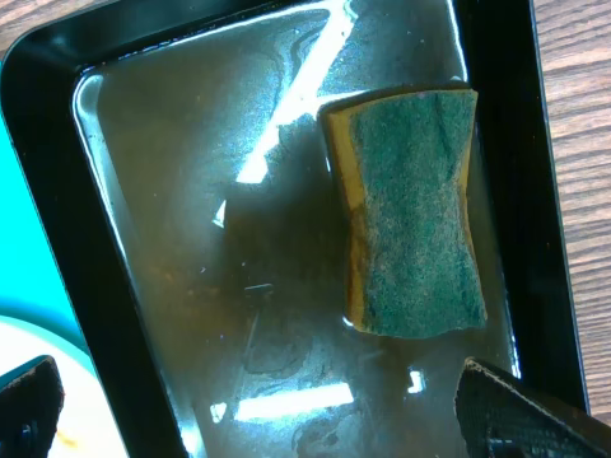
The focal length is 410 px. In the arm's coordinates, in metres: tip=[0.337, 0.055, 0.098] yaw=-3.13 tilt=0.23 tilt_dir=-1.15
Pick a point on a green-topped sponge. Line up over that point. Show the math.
Green-topped sponge: at (401, 135)
Where the gripper would land: (278, 255)
Offset right in the image ≈ 0.046 m
Offset up in the image ≈ 0.055 m
Image right, in the arm's axes = (cos(yaw), sin(yaw)) = (cos(-3.13), sin(-3.13)) = (-1.000, -0.012)
Image up, in the arm's axes = (-sin(yaw), cos(yaw)) = (0.012, -1.000)
Move = offset right * image right + offset up * image up = 0.046 * (-1.000, -0.012) + 0.055 * (0.012, -1.000) = (-0.045, -0.056) m
Goal = tip + move = (0.337, 0.055) + (-0.045, -0.056) = (0.292, -0.001) m
Length of the move = sqrt((-0.045)^2 + (-0.056)^2) = 0.072 m
Lined up before the move (within 0.02 m)? 0.072 >= 0.02, so no
